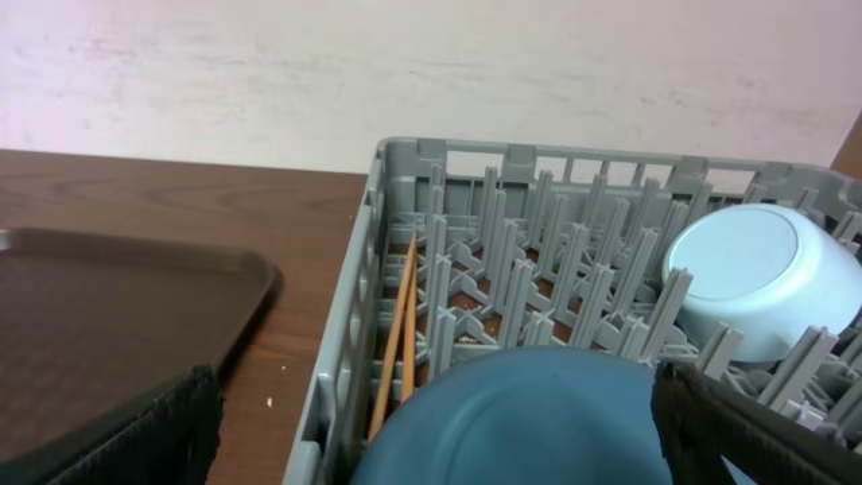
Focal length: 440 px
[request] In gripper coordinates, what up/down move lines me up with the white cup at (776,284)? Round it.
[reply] Move 0.07 meters down.
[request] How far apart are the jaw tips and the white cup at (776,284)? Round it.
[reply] My estimate: 0.28 meters.
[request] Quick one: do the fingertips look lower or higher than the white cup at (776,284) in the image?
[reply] In the image, the fingertips appear lower than the white cup at (776,284).
